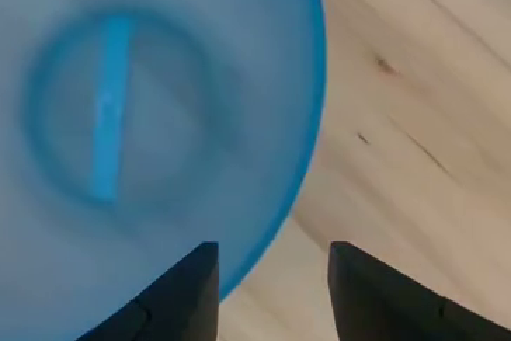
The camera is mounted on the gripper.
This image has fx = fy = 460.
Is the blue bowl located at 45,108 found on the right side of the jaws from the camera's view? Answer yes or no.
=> no
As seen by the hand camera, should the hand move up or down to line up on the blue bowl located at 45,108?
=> up
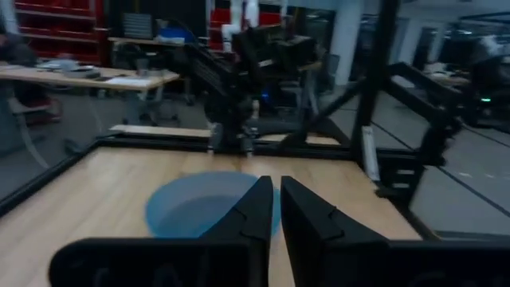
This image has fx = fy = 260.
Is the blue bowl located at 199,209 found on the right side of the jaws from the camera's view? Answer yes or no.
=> no
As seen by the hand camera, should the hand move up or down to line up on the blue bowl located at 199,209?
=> down
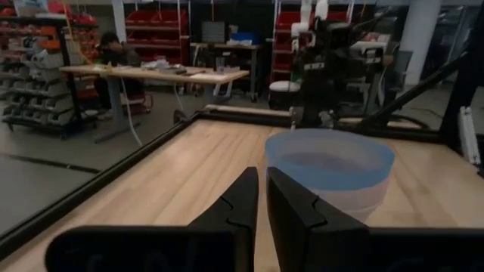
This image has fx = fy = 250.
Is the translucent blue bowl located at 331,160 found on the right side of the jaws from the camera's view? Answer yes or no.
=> yes
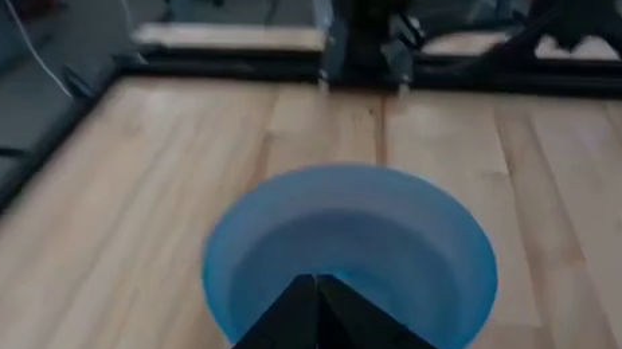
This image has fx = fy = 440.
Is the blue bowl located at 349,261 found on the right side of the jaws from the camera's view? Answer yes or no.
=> yes
